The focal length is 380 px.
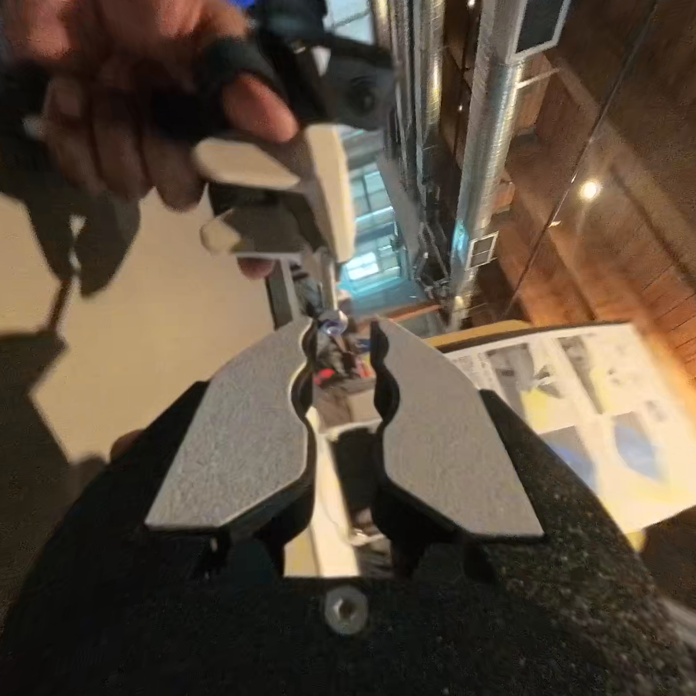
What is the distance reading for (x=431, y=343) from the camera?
576mm

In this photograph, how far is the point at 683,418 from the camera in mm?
604

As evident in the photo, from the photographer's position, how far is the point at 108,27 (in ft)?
0.505

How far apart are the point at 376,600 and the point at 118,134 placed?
191mm

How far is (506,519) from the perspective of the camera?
0.064 metres

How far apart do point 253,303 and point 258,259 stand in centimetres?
27.1

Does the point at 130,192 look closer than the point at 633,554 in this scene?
No

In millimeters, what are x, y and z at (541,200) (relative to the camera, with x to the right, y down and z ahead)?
(1882, -1443, 3696)

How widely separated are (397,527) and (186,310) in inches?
9.85

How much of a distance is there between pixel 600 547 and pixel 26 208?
0.228 m

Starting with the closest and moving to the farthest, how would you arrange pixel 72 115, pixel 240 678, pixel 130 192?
pixel 240 678 < pixel 72 115 < pixel 130 192

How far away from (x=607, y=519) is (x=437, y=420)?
3.3 centimetres

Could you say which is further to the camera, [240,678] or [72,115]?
[72,115]

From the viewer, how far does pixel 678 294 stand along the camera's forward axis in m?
2.804

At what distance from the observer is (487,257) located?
4.714 m

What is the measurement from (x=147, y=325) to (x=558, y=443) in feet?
1.709

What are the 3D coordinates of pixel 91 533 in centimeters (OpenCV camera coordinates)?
(-4.1, 3.0, 6.0)

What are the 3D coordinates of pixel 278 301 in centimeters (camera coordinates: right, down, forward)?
(-10.4, -7.0, 56.2)

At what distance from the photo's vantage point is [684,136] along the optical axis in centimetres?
223.0

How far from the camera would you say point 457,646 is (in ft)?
0.151

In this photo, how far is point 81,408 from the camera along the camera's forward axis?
161 mm

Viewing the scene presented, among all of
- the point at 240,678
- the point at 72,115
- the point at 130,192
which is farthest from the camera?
the point at 130,192
